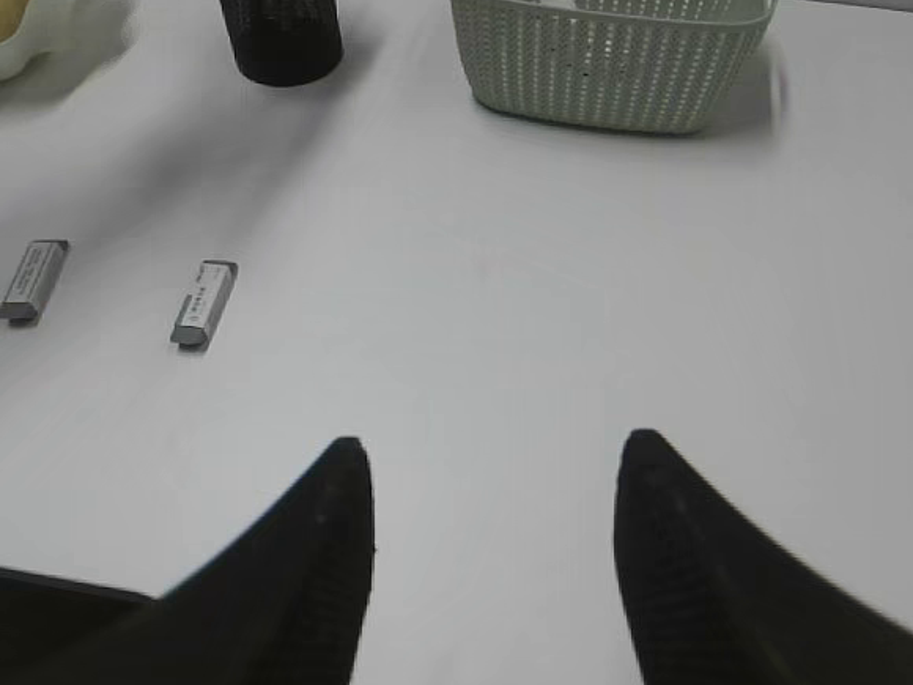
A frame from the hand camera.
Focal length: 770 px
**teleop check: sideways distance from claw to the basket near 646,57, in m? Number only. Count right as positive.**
+0.095

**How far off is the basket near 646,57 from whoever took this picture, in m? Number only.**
0.463

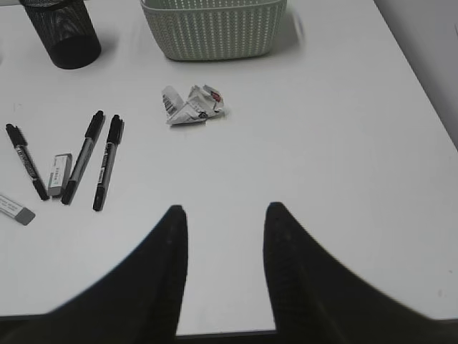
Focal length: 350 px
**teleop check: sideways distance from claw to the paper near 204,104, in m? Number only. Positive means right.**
-0.023

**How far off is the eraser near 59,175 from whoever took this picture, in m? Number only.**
0.392

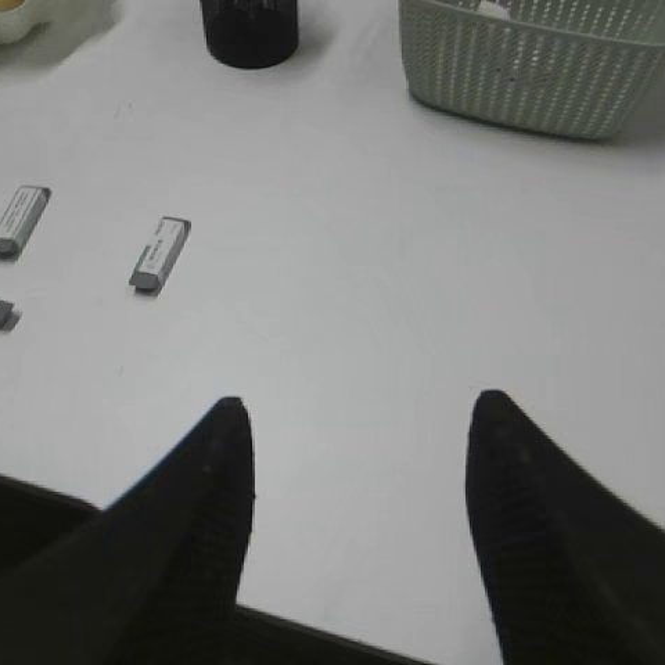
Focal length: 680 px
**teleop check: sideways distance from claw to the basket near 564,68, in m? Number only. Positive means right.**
+0.140

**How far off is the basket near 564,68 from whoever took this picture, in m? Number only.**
0.454

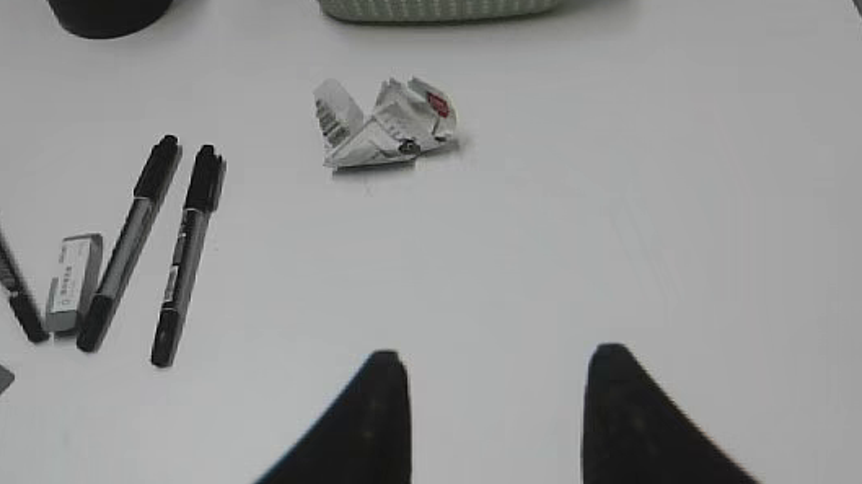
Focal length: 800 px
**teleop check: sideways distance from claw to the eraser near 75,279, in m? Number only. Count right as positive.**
-0.199

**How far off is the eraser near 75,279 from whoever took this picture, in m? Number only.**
0.386

